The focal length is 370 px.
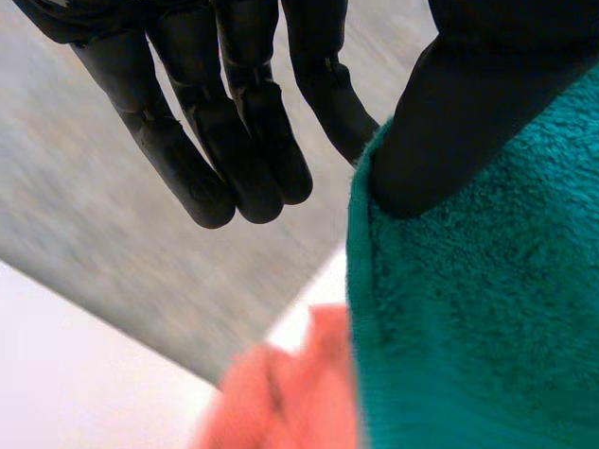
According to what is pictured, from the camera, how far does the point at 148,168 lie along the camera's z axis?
1.670 ft

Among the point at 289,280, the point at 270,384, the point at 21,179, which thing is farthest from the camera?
the point at 289,280

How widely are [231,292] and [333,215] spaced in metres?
0.200

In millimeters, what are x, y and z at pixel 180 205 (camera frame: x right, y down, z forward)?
(-169, -27, 528)

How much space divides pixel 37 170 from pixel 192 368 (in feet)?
1.181

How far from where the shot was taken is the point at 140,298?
0.543 metres

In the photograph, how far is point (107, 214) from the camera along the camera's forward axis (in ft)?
1.675

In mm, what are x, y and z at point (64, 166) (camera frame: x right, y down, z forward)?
(-309, -76, 486)

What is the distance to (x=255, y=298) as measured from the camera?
58.8cm

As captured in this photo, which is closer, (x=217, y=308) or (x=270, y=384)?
(x=270, y=384)

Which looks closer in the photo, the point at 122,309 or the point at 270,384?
the point at 270,384

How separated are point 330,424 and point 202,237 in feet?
1.240

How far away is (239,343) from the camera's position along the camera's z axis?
59.7cm

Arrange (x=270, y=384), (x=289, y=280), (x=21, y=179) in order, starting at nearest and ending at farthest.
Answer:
1. (x=270, y=384)
2. (x=21, y=179)
3. (x=289, y=280)

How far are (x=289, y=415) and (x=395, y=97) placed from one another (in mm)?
493

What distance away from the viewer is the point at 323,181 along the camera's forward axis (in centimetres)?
57.2

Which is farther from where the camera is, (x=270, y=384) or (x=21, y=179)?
(x=21, y=179)

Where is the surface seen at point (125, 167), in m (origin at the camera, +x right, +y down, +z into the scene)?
(-0.236, -0.077, 0.502)

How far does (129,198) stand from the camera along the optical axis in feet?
1.679

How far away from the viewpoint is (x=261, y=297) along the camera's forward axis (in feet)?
1.935

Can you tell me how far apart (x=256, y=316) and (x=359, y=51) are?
1.429ft

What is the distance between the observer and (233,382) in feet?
0.882

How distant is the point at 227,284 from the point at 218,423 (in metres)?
0.340
